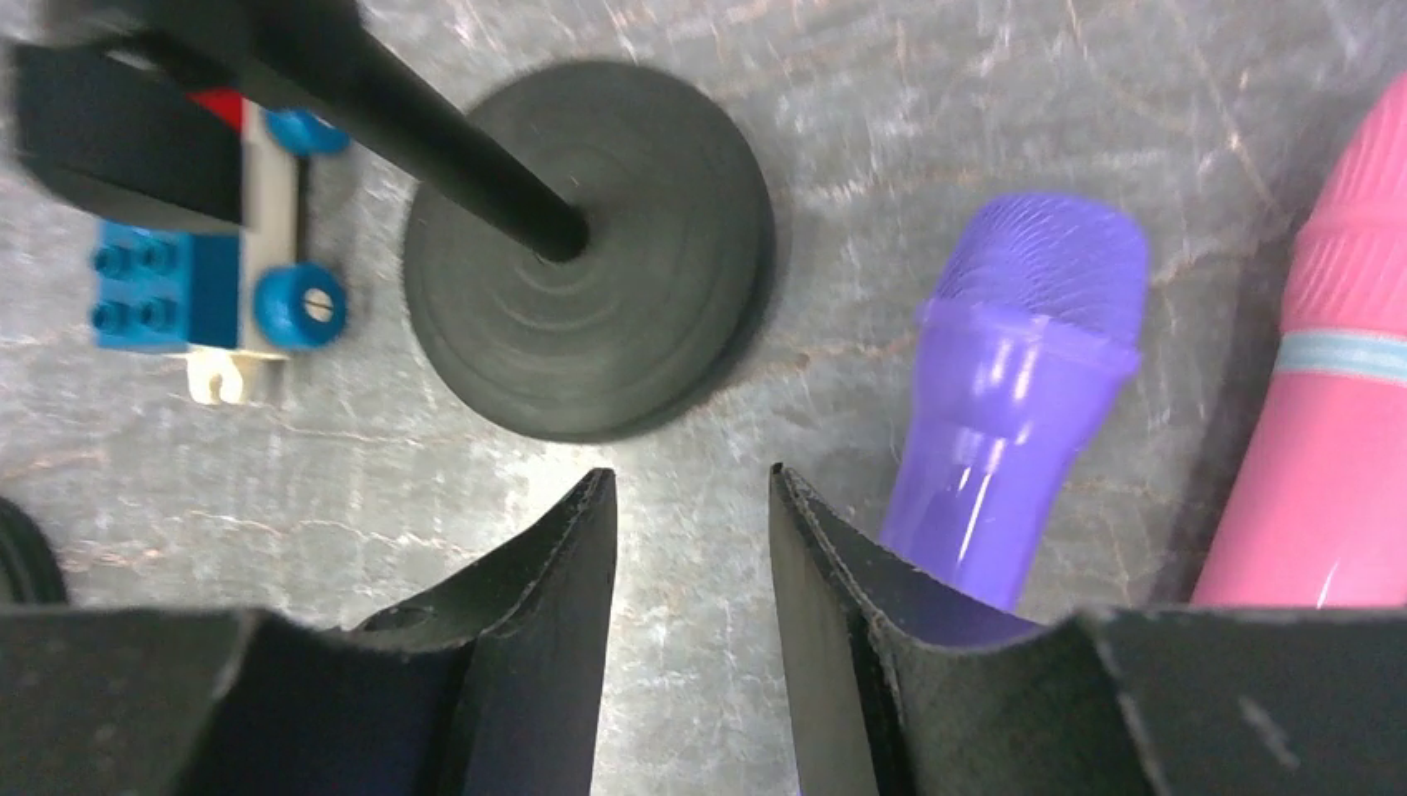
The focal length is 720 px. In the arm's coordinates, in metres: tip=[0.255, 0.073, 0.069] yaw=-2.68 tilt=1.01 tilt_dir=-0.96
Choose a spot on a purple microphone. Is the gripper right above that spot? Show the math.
Purple microphone: pixel (1032, 310)
Where the gripper would land: (738, 479)
Offset right in the image ≈ 0.069 m
Offset up in the image ≈ 0.035 m
Image right, in the arm's axes = (cos(yaw), sin(yaw)) = (cos(-2.68), sin(-2.68)) = (-0.895, -0.445)
Image up, in the arm's axes = (-sin(yaw), cos(yaw)) = (0.445, -0.895)
Move = offset right × image right + offset up × image up = 0.069 × (-0.895, -0.445) + 0.035 × (0.445, -0.895) = (-0.046, -0.062) m
Target = tip + move = (0.255, 0.073) + (-0.046, -0.062) = (0.209, 0.011) m
Distance to move = √((-0.046)² + (-0.062)²) = 0.077 m
Lined up (within 0.02 m)? 0.077 ≥ 0.02, so no
